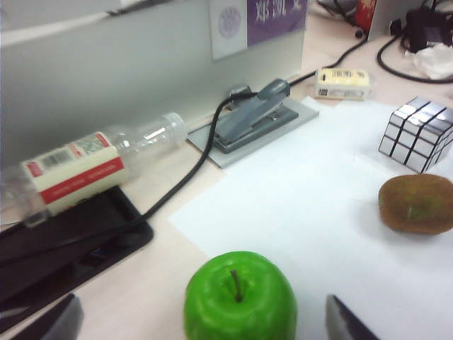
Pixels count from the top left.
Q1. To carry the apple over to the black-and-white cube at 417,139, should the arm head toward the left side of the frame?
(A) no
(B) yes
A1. A

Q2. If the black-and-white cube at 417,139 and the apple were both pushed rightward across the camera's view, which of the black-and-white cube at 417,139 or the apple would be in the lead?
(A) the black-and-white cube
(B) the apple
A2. A

